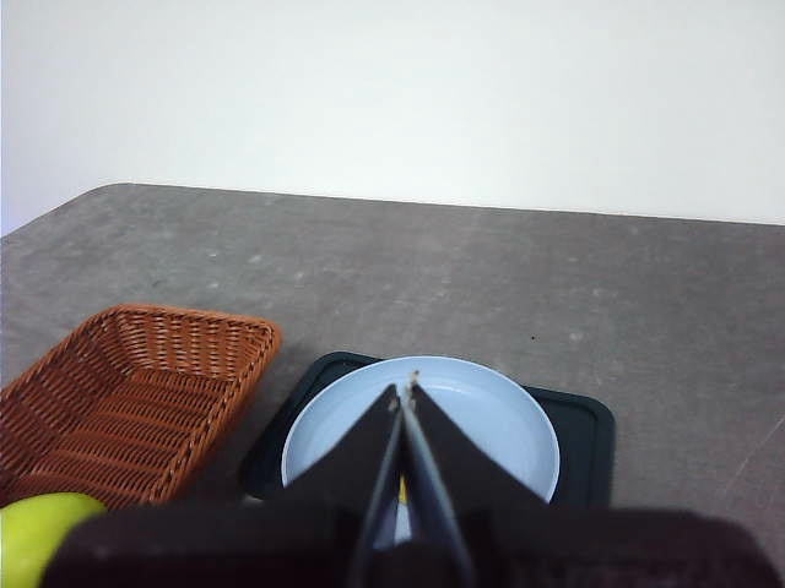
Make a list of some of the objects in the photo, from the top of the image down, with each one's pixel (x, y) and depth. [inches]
1. brown wicker basket: [123, 410]; 19.5 in
2. light blue plate: [493, 410]; 17.5 in
3. black tray: [584, 428]; 17.3 in
4. green apple: [32, 529]; 12.4 in

